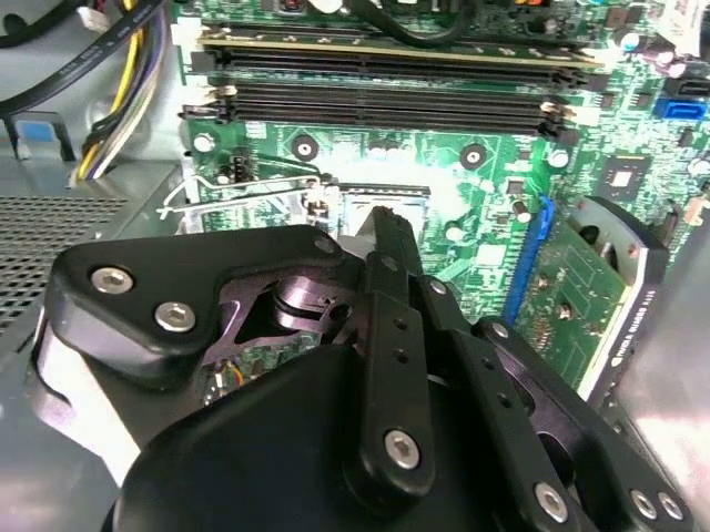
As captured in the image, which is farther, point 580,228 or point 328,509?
point 580,228

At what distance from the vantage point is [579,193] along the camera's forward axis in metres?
0.21

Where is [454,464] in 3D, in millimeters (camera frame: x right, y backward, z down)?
(17, -73, 34)

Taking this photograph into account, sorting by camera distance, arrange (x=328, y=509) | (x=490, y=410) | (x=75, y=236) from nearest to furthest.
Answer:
(x=328, y=509)
(x=490, y=410)
(x=75, y=236)

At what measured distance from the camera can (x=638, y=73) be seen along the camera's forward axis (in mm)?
178

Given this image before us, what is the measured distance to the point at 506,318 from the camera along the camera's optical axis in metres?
0.24

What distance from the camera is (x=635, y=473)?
0.282 feet

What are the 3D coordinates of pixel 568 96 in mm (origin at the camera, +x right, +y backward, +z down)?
(89, -180, -69)

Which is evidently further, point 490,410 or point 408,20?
point 408,20

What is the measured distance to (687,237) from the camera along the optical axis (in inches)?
8.76

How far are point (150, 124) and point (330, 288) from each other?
13.7cm

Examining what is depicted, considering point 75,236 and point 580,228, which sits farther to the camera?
point 580,228

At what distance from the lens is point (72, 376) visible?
70mm

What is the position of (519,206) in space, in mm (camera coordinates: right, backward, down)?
(78, -205, -27)

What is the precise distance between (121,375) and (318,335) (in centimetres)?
5.5

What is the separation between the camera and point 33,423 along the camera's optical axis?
0.347 ft

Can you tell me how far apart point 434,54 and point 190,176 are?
4.76 inches

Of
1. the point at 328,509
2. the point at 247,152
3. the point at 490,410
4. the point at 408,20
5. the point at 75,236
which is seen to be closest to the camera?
the point at 328,509

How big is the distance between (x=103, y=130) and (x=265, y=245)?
11.2 cm

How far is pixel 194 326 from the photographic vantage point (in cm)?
7.1

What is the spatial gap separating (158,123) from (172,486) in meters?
0.18

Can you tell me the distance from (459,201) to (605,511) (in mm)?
150

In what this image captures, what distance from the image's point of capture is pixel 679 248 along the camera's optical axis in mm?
226
